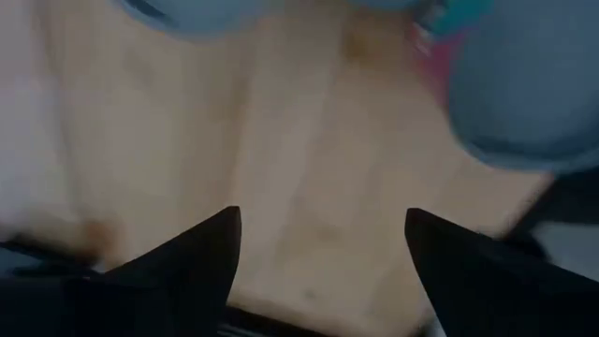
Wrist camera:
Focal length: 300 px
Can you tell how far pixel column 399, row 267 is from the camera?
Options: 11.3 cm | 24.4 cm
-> 24.4 cm
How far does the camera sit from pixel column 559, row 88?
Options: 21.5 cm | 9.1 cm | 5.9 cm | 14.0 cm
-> 9.1 cm
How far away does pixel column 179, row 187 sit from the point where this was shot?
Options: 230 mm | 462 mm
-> 230 mm
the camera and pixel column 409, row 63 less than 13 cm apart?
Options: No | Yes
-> No
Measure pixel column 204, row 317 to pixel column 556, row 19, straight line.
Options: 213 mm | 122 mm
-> 122 mm
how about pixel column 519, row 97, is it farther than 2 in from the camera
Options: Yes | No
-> Yes
